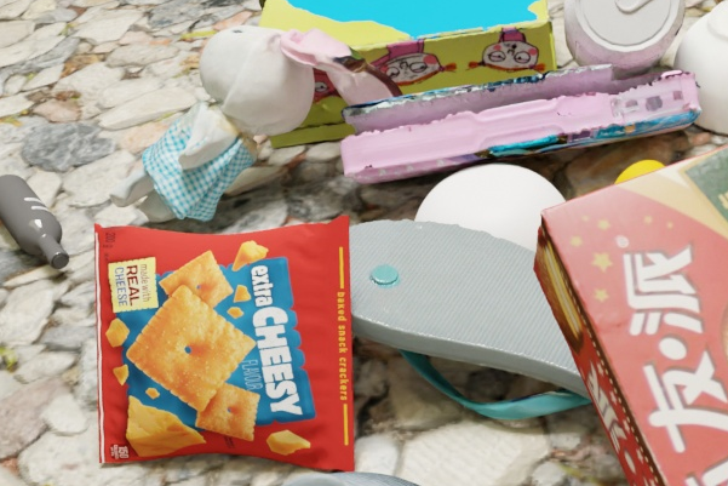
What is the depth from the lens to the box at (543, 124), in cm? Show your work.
Edges: (340, 149), (696, 86)
True span across the view ≈ 23.8 cm
Span in the image = √((696 - 340)² + (149 - 86)²) = 362 px
Focal length ≈ 1110 px
Distance = focal length · true span / span in the image = 1110 · 23.8 / 362 = 73.0 cm
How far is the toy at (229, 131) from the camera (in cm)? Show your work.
Edges: (112, 200), (347, 46)
True span across the view ≈ 19.0 cm
Span in the image = √((347 - 112)² + (200 - 46)²) = 281 px
Distance = focal length · true span / span in the image = 1110 · 19.0 / 281 = 75.1 cm
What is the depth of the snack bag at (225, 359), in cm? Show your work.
Edges: (97, 343), (351, 343)
True span across the view ≈ 13.3 cm
Span in the image = 351 - 97 = 254 px
Distance = focal length · true span / span in the image = 1110 · 13.3 / 254 = 58.1 cm
